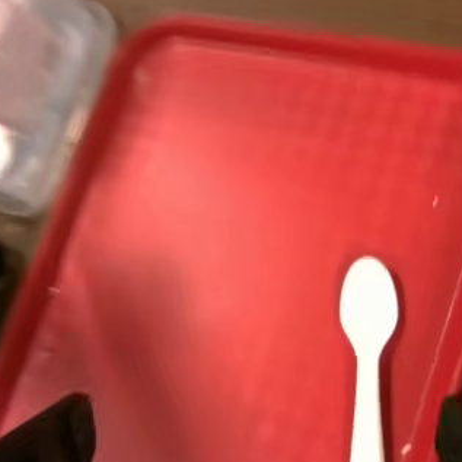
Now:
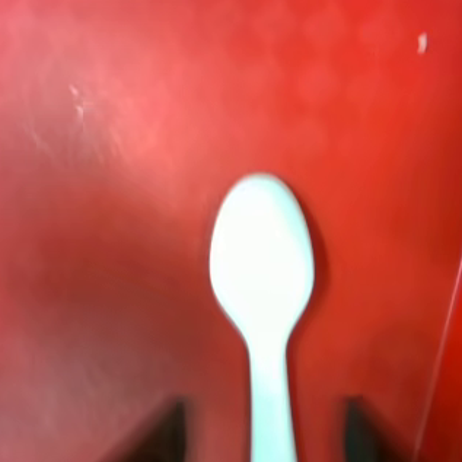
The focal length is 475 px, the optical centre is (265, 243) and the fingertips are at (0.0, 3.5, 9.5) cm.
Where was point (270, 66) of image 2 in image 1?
[362, 203]
